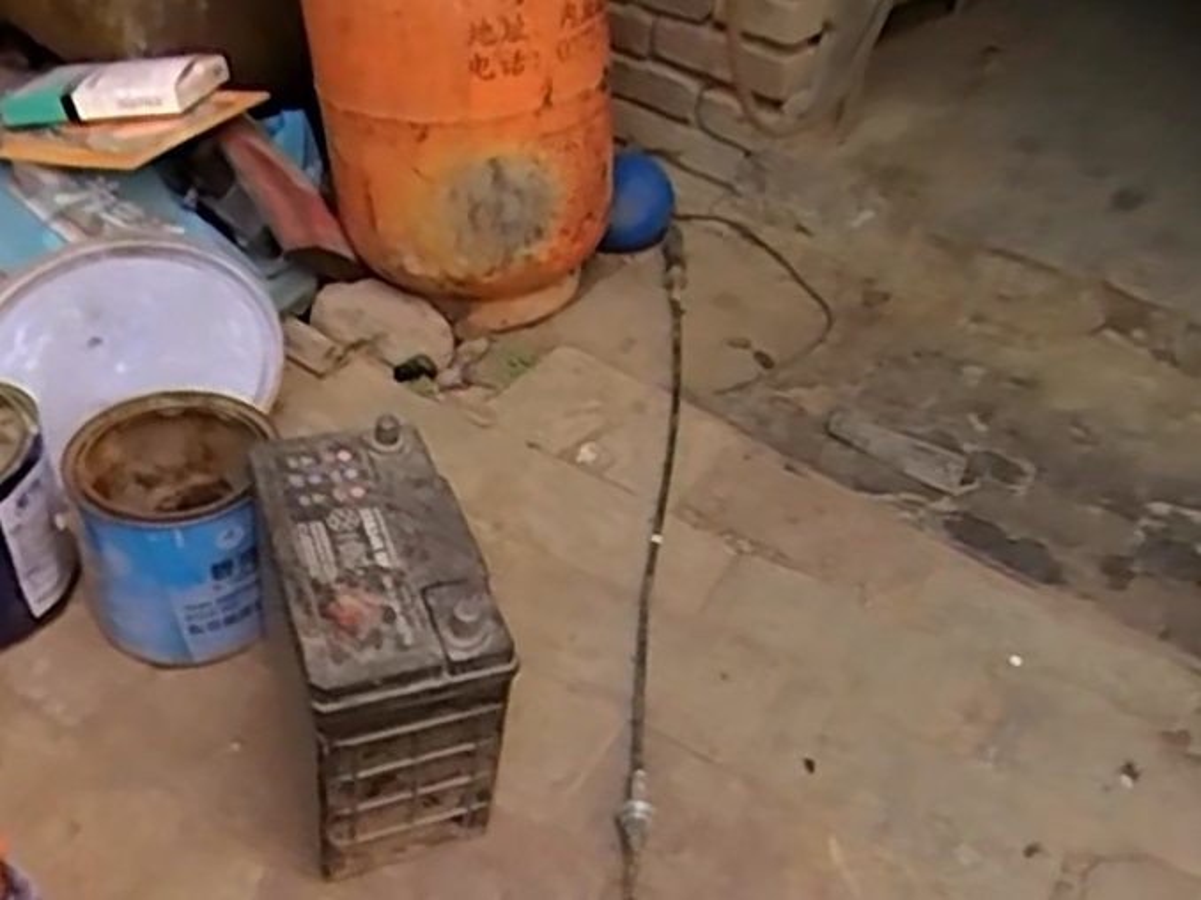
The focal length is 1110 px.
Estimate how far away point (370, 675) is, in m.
0.732
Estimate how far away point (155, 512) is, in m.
0.835
